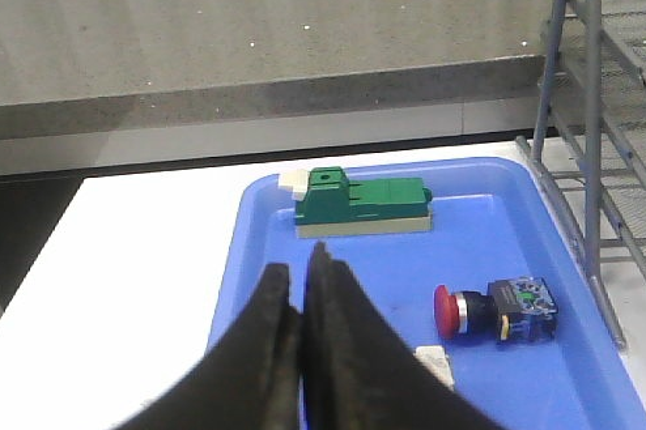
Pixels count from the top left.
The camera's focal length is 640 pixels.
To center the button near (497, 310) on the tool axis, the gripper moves 13.0 centimeters to the right and 16.9 centimeters down.
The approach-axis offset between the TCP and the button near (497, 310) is 26.8 centimeters.
